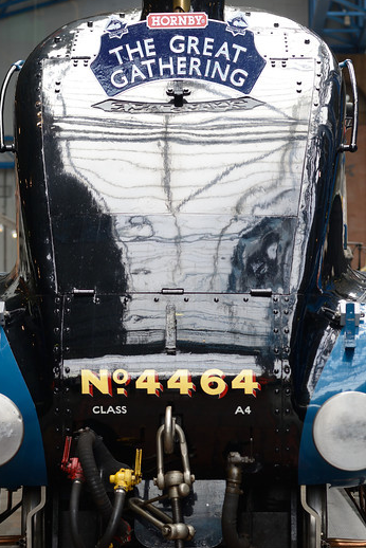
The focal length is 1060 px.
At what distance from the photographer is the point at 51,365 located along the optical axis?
530 centimetres

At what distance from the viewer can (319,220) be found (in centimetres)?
567

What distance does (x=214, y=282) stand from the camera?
5.42 metres

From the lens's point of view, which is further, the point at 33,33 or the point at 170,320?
the point at 33,33

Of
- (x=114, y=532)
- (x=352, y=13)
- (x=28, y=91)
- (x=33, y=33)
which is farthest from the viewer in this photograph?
(x=33, y=33)

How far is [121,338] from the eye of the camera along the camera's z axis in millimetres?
5273

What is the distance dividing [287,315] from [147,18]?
1908 millimetres

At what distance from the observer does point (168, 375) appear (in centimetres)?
517

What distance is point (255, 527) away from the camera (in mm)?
5491

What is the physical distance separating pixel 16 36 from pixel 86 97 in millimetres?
31213

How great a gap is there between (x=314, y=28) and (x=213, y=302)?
26.6 meters

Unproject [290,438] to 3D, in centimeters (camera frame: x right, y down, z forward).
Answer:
(53, 81, 521)

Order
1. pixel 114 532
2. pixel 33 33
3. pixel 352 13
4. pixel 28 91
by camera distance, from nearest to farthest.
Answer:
pixel 114 532, pixel 28 91, pixel 352 13, pixel 33 33

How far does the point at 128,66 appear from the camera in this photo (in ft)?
19.4

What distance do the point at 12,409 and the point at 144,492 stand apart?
2.64 ft

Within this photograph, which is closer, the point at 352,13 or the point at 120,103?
the point at 120,103

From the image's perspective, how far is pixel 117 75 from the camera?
5.90 metres

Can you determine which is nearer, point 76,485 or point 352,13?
point 76,485

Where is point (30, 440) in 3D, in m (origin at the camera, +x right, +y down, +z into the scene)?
(-0.76, 0.83, 5.23)

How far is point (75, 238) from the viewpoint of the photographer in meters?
5.57

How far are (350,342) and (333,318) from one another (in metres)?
0.18

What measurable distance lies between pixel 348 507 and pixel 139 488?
4.75 meters

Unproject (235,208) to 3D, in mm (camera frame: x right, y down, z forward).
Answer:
(278, -345, 5619)
